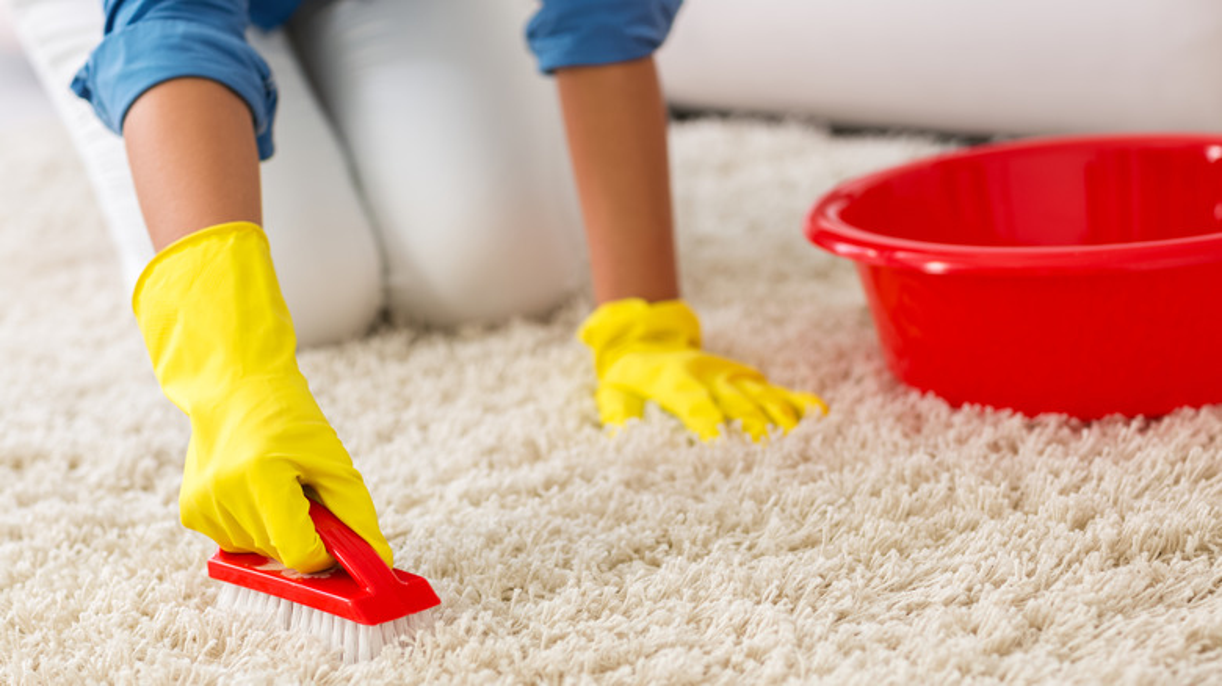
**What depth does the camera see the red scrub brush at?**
Seen from the camera, the red scrub brush lies at a depth of 105.1 centimetres.

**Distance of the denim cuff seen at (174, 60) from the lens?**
From where the picture was taken, the denim cuff seen at (174, 60) is about 117.3 centimetres away.

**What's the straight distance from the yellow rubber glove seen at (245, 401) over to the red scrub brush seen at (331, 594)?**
The yellow rubber glove seen at (245, 401) and the red scrub brush seen at (331, 594) sit about 12.9 centimetres from each other.

